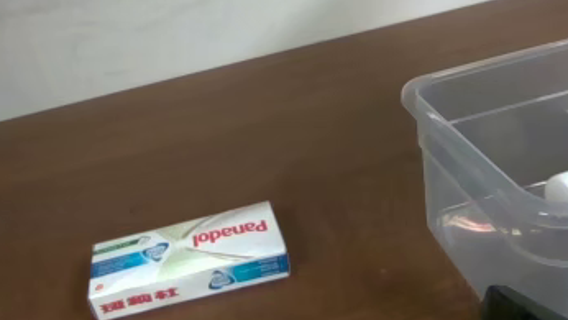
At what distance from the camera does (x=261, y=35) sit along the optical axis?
627 mm

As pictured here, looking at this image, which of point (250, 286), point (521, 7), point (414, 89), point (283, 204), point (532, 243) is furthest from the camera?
point (521, 7)

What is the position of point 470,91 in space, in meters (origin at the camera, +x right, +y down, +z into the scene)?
(0.107, -0.041, 0.321)

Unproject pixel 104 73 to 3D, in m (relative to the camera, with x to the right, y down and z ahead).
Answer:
(-0.212, -0.102, 0.605)

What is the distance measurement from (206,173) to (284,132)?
8.4 cm

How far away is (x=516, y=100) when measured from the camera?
332 mm

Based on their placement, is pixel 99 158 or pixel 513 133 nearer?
pixel 513 133

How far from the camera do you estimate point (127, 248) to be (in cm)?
33.9

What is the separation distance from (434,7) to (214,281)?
0.478 meters

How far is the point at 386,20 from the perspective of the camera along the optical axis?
0.654 metres

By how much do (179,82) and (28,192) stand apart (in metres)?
0.223

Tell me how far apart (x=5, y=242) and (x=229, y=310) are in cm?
21.0

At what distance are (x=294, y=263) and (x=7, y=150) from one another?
1.207 ft

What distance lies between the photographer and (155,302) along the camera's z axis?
32.6cm

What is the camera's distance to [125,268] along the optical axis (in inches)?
12.86

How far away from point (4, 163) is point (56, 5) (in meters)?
0.181

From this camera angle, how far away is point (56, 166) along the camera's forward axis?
497mm

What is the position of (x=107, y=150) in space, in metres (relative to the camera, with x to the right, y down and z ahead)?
(-0.174, -0.010, 0.509)

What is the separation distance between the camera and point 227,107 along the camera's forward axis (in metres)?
0.543

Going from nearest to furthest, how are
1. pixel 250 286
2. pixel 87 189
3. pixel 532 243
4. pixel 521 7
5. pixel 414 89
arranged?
1. pixel 532 243
2. pixel 414 89
3. pixel 250 286
4. pixel 87 189
5. pixel 521 7

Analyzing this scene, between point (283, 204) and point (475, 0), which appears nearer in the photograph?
point (283, 204)

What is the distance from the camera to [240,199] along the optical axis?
0.412 meters

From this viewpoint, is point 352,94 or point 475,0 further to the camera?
point 475,0
